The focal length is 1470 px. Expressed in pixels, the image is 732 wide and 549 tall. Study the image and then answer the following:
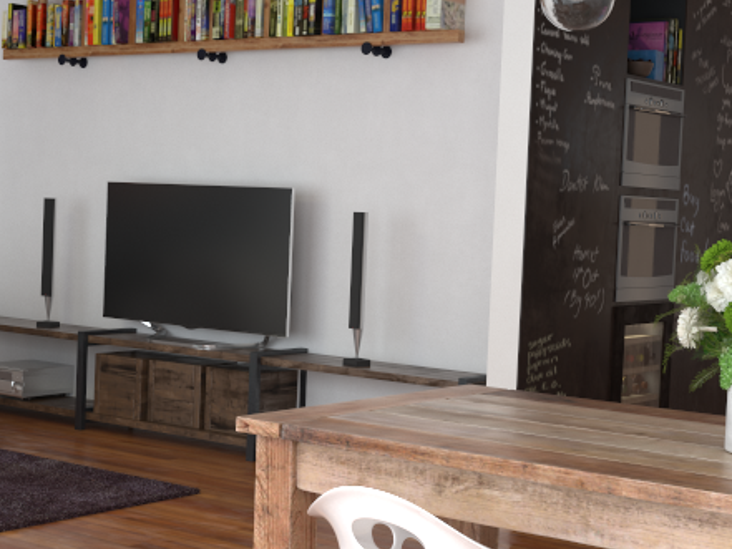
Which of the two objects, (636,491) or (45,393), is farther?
(45,393)

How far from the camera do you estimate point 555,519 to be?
280cm

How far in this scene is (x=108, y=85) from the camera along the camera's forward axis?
25.7 feet

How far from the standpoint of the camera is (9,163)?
832 centimetres

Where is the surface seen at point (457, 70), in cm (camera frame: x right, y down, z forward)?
(40, -91, 655)

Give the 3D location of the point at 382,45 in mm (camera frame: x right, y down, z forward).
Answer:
(74, -1030, 6627)

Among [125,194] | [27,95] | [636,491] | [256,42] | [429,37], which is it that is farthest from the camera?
[27,95]

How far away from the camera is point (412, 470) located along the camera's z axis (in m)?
2.99

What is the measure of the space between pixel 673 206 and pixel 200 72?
8.05 ft

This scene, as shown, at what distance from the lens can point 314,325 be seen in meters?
7.04

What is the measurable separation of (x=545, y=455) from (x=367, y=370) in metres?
3.58

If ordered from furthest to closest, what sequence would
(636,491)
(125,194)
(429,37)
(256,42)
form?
(125,194)
(256,42)
(429,37)
(636,491)

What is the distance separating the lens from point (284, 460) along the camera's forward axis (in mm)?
3167

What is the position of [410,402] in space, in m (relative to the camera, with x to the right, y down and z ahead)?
(0.11, 0.31, 3.56)

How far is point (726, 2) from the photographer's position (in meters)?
7.15

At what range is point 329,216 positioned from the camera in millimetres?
6976

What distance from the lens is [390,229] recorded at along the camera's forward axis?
266 inches

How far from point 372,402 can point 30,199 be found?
5.10 metres

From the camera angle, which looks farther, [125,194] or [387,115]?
[125,194]

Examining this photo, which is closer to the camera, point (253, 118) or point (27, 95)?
point (253, 118)

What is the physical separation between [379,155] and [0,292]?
274cm

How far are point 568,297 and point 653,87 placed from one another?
114 cm

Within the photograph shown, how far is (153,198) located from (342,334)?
1.25 m
